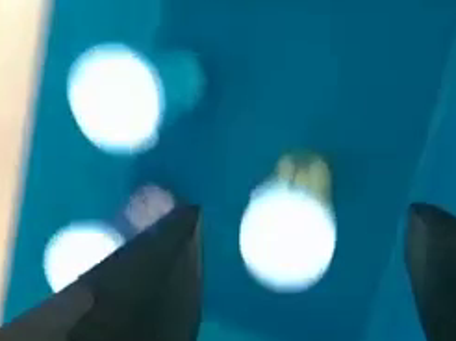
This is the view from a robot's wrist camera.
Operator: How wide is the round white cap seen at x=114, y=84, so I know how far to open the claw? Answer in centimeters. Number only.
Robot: 2.6
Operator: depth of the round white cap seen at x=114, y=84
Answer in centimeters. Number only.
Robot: 16.5
